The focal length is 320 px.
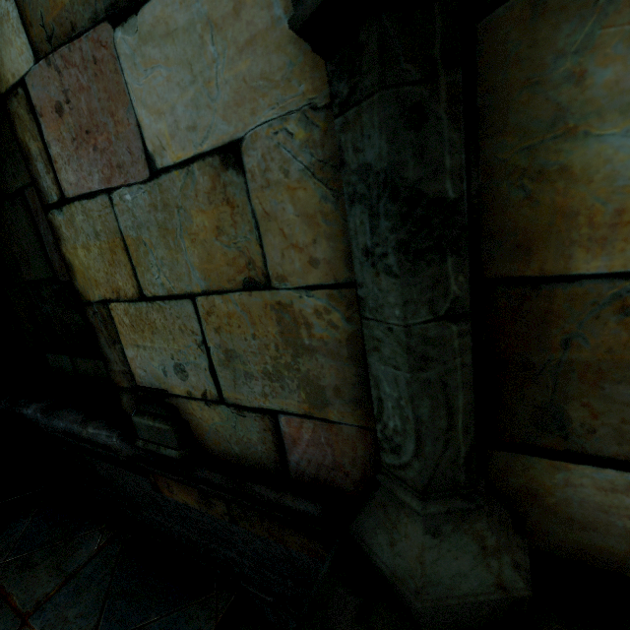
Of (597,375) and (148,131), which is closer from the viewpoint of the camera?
(597,375)

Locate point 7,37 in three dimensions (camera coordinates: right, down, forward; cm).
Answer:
(-97, -87, 99)

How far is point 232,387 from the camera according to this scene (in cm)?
104

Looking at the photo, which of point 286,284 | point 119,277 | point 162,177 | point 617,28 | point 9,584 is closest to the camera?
point 617,28

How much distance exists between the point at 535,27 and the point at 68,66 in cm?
117

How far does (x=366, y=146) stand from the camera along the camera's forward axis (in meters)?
0.47

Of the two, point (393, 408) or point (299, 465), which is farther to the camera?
point (299, 465)

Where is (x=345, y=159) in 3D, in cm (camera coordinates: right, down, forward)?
(5, -26, 52)

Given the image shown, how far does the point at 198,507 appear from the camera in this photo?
1.42 meters

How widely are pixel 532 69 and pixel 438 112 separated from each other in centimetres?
18

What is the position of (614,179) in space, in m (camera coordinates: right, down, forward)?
(0.44, -0.20, 0.47)

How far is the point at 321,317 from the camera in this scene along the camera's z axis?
2.58ft

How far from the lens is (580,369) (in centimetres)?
56

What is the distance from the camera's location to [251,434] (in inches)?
42.1

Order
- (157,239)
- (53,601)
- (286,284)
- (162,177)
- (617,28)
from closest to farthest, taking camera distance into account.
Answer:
(617,28), (286,284), (162,177), (157,239), (53,601)

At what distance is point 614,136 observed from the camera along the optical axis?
0.45 m

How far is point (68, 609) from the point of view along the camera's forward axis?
158 centimetres

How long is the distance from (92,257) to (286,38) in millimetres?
1006

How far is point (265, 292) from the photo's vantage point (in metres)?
0.84

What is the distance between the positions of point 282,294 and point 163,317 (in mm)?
513

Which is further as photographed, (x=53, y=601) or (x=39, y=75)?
(x=53, y=601)

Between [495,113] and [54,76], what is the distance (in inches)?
48.3

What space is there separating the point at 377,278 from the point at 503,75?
362mm
